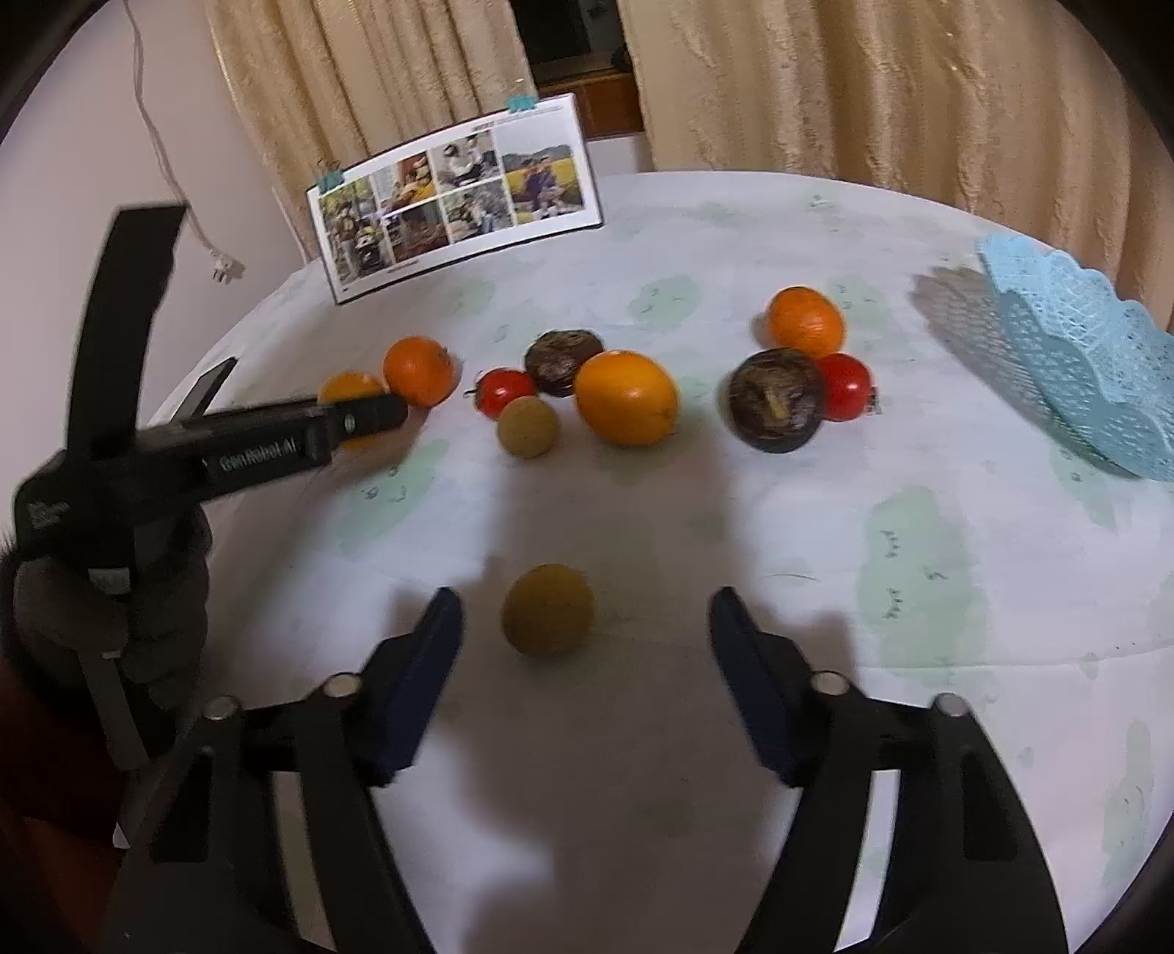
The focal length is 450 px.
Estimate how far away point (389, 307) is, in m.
0.36
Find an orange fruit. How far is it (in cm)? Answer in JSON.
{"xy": [625, 395], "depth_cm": 16.1}
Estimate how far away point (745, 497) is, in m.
0.15
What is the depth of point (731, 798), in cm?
9.3
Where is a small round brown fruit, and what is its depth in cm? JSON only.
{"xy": [556, 356], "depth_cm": 20.2}
